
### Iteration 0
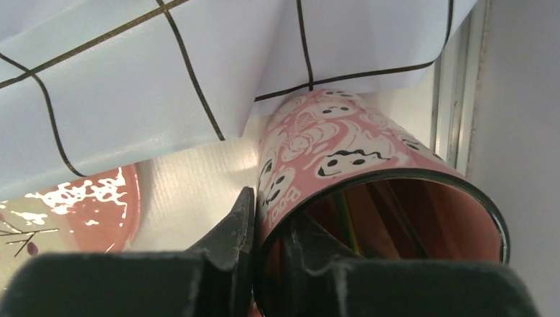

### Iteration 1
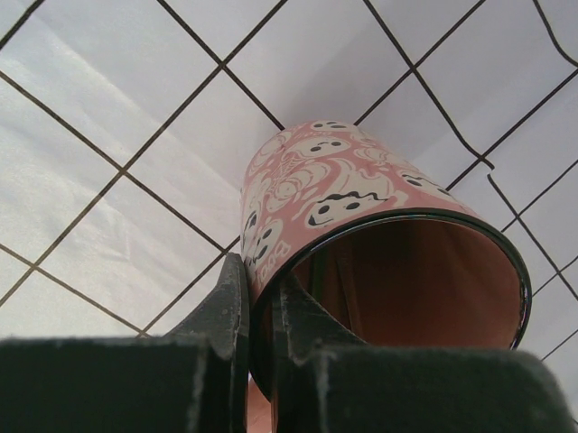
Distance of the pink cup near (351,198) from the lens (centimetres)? Estimated at 11.1 centimeters.
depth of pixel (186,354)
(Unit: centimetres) Pixel (186,354) sits about 3.1 centimeters away.
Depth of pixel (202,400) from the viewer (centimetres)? Somewhere near 3.1 centimeters.
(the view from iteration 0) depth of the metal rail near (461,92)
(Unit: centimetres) 24.4 centimeters or so.
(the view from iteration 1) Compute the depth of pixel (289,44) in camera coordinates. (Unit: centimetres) Close to 21.8 centimeters.
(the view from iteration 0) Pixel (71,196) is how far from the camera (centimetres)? Roughly 19.8 centimeters from the viewpoint.
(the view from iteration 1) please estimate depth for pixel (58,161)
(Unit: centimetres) It's about 20.9 centimeters away.
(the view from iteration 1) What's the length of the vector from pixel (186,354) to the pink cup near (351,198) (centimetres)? Around 8.5 centimeters.
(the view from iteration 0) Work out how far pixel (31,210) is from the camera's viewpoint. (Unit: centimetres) About 20.0 centimeters from the camera.
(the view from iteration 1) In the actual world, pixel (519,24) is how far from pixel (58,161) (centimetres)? About 29.0 centimeters.
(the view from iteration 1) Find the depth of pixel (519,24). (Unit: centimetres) Looks like 24.9 centimeters.
